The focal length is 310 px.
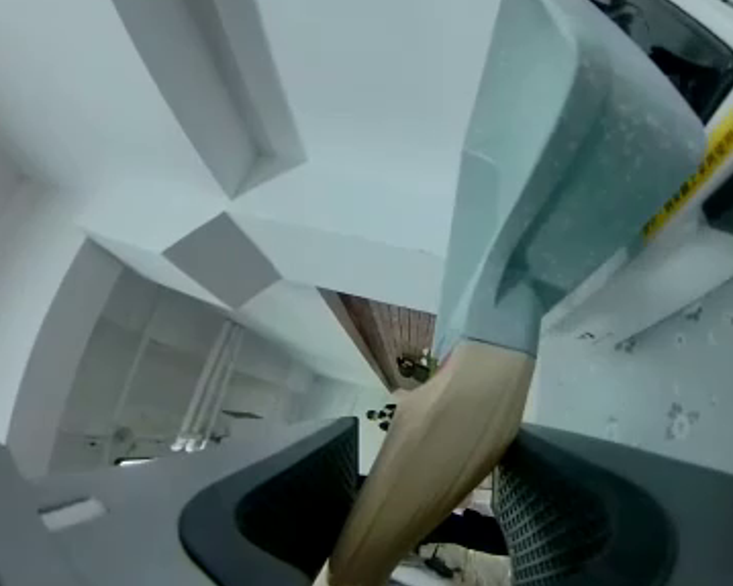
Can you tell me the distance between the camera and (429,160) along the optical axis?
2.002 ft

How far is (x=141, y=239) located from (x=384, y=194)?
607mm

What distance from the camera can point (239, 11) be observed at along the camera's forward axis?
41.4 centimetres

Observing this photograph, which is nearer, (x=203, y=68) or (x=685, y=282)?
(x=685, y=282)

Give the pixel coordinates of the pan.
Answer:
(552, 158)

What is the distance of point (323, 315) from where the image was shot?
151.3 centimetres

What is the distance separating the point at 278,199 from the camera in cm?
68.8

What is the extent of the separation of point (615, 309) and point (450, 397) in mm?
132

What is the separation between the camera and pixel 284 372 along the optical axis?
4632 millimetres

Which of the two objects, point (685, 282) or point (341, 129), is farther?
point (341, 129)

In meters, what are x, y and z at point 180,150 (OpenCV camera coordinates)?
(-0.422, -0.307, 0.611)

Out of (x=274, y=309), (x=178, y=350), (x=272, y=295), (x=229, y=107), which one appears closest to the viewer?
(x=229, y=107)

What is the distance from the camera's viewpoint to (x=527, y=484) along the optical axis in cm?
7.9

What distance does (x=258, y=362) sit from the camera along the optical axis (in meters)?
4.330

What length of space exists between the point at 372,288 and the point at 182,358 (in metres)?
2.614

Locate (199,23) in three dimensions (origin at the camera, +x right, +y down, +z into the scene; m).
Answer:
(-0.350, -0.511, 0.453)

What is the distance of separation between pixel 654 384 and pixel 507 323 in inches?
5.96

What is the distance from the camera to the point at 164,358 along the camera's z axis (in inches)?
112.92

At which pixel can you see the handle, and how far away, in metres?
(431, 462), 0.080 metres
